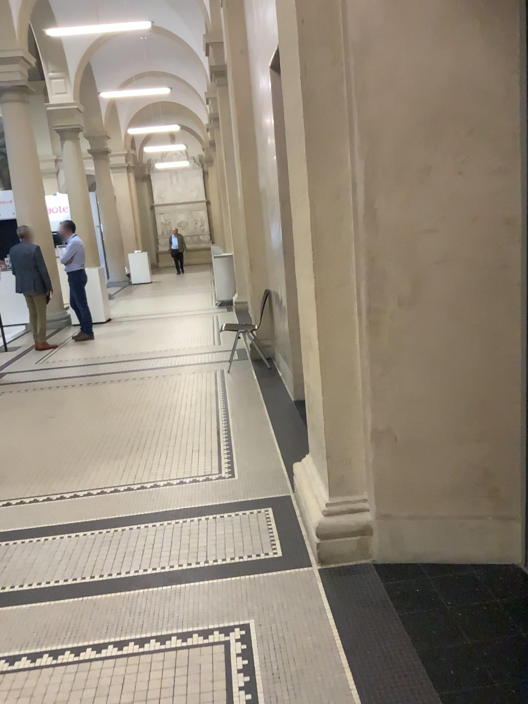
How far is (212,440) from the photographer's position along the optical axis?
4.29 metres

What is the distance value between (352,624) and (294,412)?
2.41 metres

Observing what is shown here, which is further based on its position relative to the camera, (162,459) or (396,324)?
(162,459)

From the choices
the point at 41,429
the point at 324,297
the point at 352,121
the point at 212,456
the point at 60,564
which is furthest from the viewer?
the point at 41,429

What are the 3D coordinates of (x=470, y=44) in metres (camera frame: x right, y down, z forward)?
(0.74, -1.11, 2.12)

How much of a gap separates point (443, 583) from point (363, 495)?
485 mm

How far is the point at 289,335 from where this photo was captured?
4.72m

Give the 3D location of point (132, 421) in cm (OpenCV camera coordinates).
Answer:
(-110, 58, 484)

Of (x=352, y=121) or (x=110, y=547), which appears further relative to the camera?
(x=110, y=547)

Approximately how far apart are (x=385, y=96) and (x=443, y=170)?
0.35 m

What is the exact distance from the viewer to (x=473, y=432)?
243cm

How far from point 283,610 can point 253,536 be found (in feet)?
2.01

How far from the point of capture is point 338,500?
2691 millimetres

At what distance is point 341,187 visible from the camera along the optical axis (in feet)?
7.84

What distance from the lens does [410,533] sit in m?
2.58

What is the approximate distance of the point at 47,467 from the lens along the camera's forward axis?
402 centimetres

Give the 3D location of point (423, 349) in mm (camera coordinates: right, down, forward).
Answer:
(645, -3, 2389)

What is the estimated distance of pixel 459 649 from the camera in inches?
80.4

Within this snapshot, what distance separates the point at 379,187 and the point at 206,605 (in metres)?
1.81

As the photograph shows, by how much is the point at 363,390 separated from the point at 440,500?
578 millimetres

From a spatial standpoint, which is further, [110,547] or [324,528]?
[110,547]

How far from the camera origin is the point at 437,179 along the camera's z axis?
88.2 inches

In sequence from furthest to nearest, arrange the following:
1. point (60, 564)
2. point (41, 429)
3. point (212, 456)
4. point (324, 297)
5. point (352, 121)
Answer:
point (41, 429), point (212, 456), point (60, 564), point (324, 297), point (352, 121)
